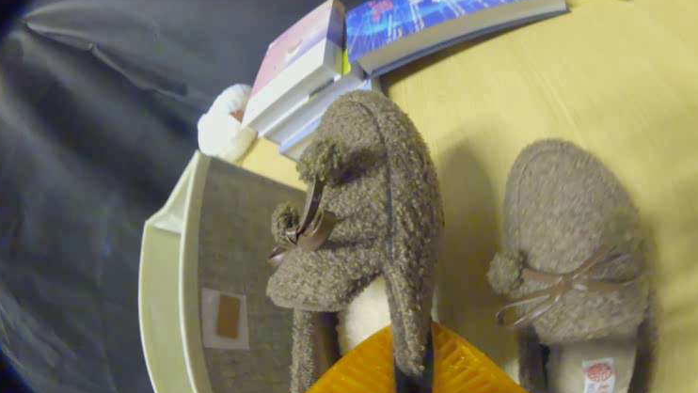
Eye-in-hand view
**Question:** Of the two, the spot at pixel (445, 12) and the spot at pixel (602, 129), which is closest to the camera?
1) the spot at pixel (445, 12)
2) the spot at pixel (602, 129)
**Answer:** 2)

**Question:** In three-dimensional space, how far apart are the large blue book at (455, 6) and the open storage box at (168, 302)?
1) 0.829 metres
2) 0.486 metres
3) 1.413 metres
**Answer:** 2)

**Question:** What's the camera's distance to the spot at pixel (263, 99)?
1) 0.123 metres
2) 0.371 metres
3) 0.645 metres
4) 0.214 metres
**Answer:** 2)

